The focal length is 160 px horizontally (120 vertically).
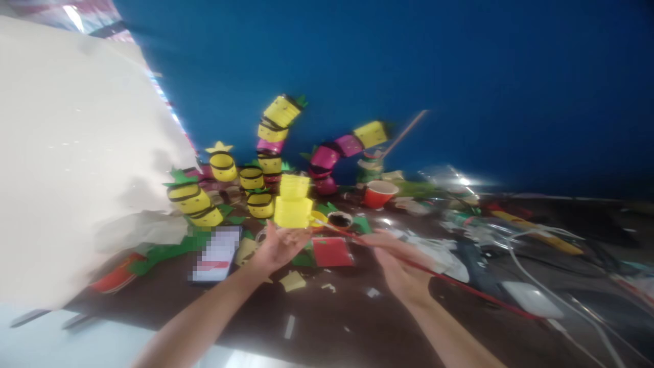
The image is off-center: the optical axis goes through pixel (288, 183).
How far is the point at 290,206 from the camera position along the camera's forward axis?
27.7 cm

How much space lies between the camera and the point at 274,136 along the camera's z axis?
0.393 meters

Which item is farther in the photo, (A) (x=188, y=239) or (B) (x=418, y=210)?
(B) (x=418, y=210)

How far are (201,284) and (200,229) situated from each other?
5.96 inches

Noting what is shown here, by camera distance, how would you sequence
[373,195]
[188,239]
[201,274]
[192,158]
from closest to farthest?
[201,274] < [188,239] < [373,195] < [192,158]

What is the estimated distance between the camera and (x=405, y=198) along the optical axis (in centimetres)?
48.8

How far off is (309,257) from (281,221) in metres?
0.149

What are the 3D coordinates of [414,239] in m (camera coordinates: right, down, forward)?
(0.275, 0.163, 0.355)

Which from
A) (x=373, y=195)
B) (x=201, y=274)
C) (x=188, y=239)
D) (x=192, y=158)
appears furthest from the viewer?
(x=192, y=158)

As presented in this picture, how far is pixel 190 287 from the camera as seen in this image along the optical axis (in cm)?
31.0

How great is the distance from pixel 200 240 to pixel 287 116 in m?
0.444

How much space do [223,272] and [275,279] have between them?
0.340 ft

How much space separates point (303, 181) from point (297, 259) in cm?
22.5

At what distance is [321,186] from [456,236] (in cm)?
33.9

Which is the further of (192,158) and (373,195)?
(192,158)

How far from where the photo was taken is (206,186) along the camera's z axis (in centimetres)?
47.6

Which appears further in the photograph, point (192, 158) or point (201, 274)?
point (192, 158)

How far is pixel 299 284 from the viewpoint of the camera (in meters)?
0.301

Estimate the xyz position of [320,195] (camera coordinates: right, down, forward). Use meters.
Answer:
(0.104, 0.049, 0.518)

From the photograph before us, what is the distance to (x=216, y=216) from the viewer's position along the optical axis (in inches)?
16.31

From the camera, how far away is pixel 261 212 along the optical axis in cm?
41.2

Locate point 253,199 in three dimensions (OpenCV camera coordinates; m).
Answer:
(-0.089, 0.055, 0.421)

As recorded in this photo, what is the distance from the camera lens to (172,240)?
1.157ft
